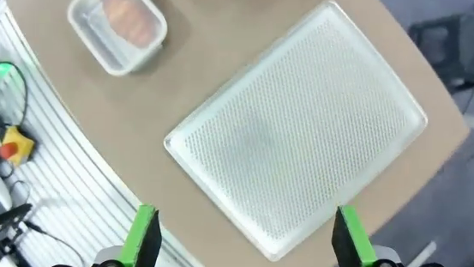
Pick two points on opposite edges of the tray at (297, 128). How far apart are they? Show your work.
Physical span: about 30.2 cm
Edges: (246, 71), (354, 195)
Apparent span = sqrt((354 - 246)^2 + (195 - 71)^2) = 164 px
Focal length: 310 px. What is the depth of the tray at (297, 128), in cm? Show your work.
Distance from the camera = focal length * physical span / apparent span = 310 * 30.2 / 164 = 57.1 cm
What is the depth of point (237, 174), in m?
0.55
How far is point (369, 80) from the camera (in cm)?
53.9
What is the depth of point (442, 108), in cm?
54.0
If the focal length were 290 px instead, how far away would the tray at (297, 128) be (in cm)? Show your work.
Distance from the camera = focal length * physical span / apparent span = 290 * 30.2 / 164 = 53.4 cm
